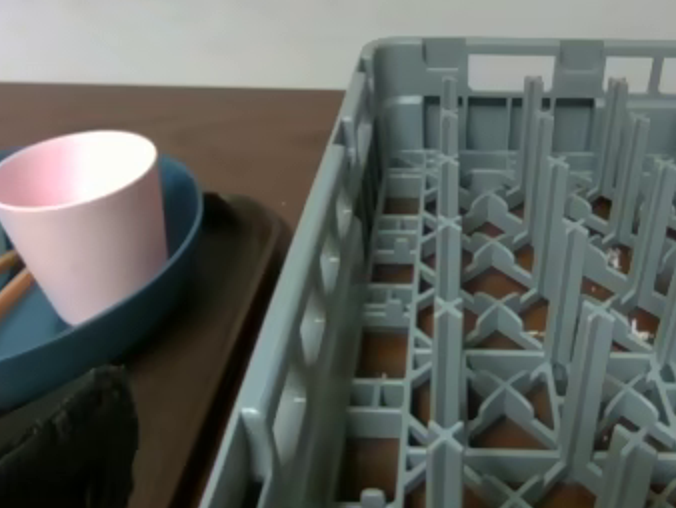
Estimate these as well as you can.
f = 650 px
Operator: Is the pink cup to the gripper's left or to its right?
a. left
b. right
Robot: a
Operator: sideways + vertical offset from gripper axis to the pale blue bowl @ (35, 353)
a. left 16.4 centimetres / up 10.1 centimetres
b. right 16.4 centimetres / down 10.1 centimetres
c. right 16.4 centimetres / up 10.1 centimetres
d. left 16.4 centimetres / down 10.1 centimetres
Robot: d
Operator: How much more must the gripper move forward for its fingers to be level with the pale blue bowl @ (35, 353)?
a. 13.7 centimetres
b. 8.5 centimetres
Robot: a
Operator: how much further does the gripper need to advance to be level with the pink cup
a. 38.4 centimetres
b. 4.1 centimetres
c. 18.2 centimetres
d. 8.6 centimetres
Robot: c
